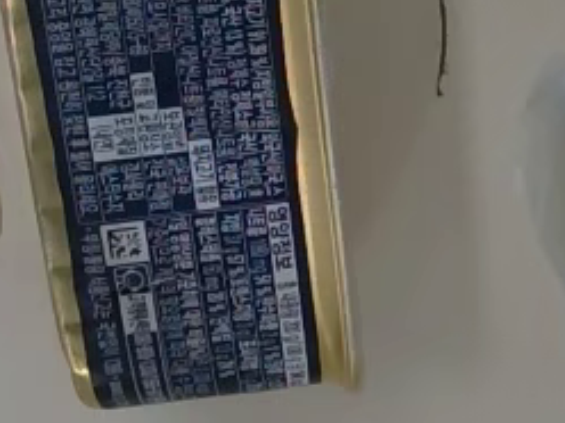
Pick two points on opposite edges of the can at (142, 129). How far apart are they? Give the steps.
Real span ≈ 4.8 cm
Edges: (26, 141), (326, 112)
Apparent span = √((326 - 26)² + (141 - 112)²) = 301 px
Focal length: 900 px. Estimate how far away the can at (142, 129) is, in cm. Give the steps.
Distance = focal length × real span / apparent span = 900 × 4.8 / 301 = 14.4 cm
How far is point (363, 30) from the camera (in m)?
0.20
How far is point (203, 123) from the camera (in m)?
0.14
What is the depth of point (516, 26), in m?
0.20
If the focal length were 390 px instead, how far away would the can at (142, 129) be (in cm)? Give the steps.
Distance = focal length × real span / apparent span = 390 × 4.8 / 301 = 6.2 cm
